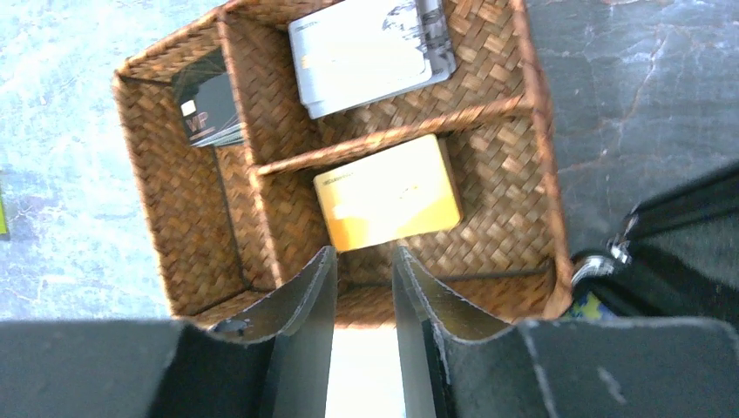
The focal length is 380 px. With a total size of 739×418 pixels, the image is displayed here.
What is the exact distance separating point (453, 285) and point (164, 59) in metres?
0.245

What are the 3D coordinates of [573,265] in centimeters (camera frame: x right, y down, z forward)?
(10.7, 2.8, 19.4)

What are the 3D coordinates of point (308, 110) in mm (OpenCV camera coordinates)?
(-42, -72, 271)

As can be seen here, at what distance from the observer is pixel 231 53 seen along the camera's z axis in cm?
21.1

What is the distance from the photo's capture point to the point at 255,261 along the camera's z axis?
1.071 ft

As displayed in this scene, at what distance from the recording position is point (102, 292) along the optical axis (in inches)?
17.49

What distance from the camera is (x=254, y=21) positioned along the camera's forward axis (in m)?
0.231

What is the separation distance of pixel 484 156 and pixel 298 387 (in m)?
0.200

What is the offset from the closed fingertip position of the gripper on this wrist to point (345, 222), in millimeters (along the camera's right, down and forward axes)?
(-13, -9, 100)

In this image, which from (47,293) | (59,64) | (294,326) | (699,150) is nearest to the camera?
(294,326)

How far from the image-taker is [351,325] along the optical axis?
0.663 ft

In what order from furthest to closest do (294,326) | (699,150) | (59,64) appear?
1. (59,64)
2. (699,150)
3. (294,326)

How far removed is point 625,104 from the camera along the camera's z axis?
201 mm

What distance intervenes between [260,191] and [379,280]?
0.113 meters

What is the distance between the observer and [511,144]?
22.6cm

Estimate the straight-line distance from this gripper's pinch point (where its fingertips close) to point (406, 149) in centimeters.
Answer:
9.6

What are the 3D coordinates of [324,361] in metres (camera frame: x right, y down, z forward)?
(-0.011, 0.040, 0.099)

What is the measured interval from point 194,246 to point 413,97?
0.201 m

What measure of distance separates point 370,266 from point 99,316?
0.383 meters

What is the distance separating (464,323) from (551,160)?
103 millimetres

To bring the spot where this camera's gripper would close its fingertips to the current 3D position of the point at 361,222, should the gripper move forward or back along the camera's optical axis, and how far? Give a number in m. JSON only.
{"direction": "forward", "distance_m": 0.095}

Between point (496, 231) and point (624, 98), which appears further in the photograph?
point (496, 231)

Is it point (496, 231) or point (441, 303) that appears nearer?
point (441, 303)

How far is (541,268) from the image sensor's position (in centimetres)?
22.8

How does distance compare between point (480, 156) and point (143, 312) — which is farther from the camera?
point (143, 312)

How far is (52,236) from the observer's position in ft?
1.554

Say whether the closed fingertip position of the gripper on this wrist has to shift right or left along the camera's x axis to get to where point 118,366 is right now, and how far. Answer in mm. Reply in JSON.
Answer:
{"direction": "left", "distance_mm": 20}
